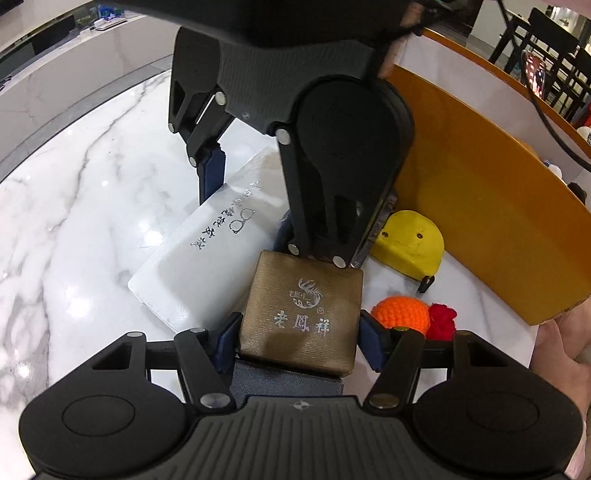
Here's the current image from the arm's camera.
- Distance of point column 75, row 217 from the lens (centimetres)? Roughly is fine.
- Close to 20 cm.
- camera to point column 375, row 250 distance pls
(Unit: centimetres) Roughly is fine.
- I'd estimate 19 cm.
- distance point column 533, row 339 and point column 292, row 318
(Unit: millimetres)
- About 217 mm.
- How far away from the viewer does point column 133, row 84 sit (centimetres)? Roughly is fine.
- Around 107 cm.
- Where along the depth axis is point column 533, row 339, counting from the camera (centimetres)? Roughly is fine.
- About 17 cm.
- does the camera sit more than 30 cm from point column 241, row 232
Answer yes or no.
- no
